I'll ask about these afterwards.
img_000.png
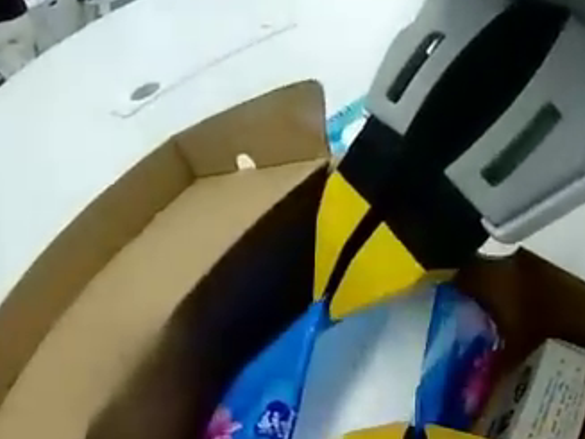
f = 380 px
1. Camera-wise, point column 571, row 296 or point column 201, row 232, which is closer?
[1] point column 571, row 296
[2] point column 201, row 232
1
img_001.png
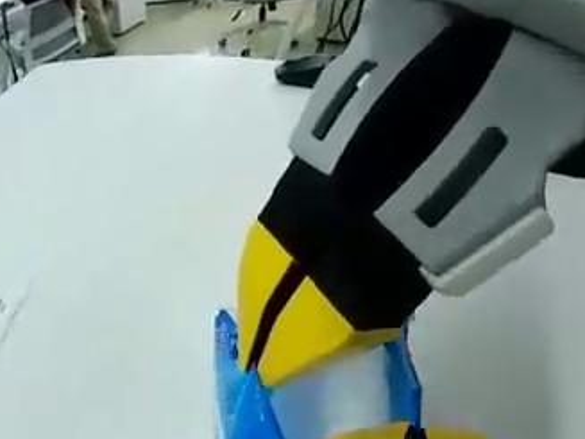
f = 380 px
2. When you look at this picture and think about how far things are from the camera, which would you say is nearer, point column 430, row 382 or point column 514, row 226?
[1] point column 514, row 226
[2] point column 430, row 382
1
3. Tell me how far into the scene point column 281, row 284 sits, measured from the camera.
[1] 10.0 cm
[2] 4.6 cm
1
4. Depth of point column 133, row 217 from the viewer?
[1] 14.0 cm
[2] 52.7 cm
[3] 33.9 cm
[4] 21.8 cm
3
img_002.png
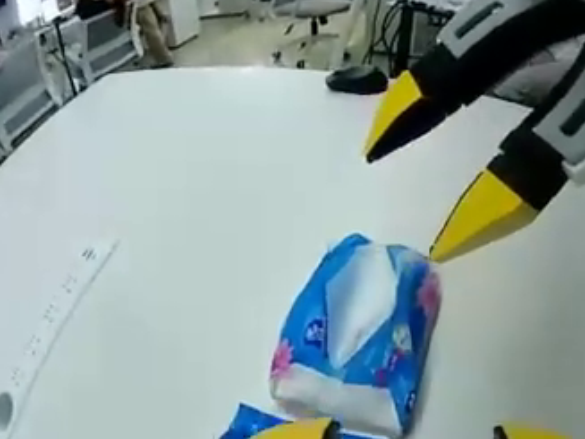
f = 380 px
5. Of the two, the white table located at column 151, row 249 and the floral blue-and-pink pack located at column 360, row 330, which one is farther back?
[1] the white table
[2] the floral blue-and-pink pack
1
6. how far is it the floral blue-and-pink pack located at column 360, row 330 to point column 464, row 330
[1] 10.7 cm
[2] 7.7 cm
1
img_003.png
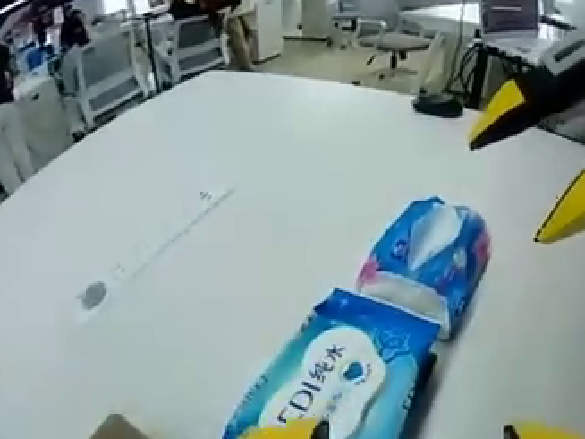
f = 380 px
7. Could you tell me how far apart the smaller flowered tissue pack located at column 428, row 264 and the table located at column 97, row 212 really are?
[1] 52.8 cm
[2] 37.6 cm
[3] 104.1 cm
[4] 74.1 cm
1
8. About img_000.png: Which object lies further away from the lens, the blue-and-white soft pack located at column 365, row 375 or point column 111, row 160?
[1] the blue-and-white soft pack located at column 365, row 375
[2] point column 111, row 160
2
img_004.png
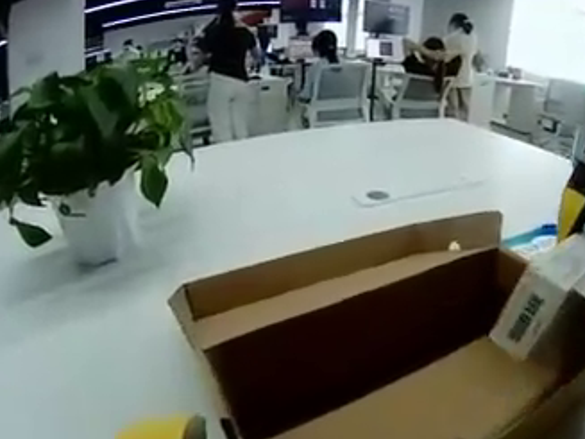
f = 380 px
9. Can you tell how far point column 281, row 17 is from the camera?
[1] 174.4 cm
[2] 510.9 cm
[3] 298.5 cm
3
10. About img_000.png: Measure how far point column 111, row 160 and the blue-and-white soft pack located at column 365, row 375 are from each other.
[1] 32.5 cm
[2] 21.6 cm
1
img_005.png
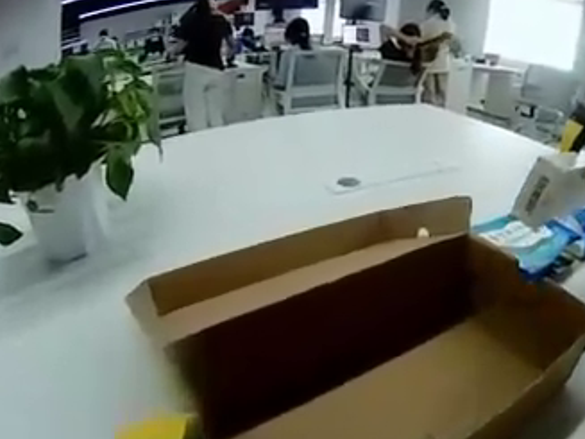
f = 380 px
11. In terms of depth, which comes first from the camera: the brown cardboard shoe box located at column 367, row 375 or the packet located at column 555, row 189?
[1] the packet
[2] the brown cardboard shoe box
1
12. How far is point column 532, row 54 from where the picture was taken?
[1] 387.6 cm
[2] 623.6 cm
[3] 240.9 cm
1
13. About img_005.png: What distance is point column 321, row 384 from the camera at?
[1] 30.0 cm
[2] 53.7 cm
1
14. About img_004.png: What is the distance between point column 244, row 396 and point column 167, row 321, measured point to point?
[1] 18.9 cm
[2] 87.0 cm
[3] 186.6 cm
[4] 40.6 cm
1
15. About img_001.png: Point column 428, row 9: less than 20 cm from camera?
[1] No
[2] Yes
2
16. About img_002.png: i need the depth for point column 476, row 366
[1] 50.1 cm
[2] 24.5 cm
2
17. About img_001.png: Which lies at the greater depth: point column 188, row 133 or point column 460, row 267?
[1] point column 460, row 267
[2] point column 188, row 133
2
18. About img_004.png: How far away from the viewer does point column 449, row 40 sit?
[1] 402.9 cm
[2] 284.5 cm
2
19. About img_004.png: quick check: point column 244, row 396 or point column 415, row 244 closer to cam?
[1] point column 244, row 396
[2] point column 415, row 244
1
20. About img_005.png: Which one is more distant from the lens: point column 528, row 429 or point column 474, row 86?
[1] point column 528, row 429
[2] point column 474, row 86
2
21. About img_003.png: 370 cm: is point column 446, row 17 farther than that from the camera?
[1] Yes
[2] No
2
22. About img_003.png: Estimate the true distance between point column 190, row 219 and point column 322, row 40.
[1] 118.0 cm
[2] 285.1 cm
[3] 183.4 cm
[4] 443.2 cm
4
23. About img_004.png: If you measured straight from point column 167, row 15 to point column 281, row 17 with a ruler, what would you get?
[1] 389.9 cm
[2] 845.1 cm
1
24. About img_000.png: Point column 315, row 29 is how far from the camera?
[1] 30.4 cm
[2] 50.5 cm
2
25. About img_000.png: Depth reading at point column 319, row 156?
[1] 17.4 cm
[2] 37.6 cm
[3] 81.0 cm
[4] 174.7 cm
1
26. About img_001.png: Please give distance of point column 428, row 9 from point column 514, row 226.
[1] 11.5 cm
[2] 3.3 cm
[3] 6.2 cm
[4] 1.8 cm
3
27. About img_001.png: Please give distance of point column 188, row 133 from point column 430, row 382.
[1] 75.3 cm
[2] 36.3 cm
2
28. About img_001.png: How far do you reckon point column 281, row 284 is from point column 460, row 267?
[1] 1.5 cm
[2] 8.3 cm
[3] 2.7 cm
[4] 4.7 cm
4
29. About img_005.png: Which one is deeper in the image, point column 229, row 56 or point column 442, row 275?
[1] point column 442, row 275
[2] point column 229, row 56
2
